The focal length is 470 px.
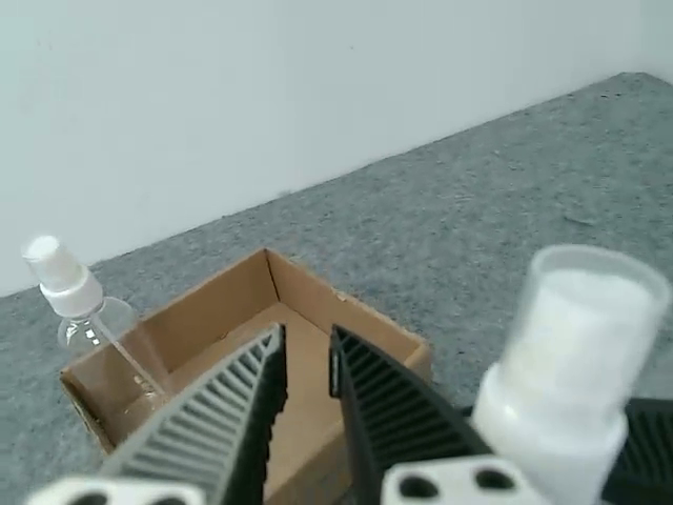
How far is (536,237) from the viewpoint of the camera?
0.444 m

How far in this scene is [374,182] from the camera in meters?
0.539

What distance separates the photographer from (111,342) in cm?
27.9

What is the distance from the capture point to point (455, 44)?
1.888 ft

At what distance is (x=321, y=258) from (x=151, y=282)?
171mm

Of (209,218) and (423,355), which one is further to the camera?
(209,218)

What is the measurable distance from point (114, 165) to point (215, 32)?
16.3cm

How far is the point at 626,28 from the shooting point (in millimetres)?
684

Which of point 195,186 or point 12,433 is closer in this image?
point 12,433

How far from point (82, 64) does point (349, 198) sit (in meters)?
0.280

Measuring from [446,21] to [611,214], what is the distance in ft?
0.928

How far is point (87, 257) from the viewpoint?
506 millimetres

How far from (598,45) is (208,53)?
560 millimetres

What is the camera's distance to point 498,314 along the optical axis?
38.1cm

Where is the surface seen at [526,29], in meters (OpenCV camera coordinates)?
(0.244, -0.287, 0.608)

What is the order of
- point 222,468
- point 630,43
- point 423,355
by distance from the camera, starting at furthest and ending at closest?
1. point 630,43
2. point 423,355
3. point 222,468

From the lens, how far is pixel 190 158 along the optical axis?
0.505m

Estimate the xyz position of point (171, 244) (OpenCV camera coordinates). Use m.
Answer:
(-0.176, -0.011, 0.514)

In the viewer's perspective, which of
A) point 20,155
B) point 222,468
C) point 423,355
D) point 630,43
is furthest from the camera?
point 630,43

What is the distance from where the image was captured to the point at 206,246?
50.1 centimetres

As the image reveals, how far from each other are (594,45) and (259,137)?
508mm

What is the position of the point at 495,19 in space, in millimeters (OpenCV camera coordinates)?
(195, -286, 578)

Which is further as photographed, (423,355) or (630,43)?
(630,43)
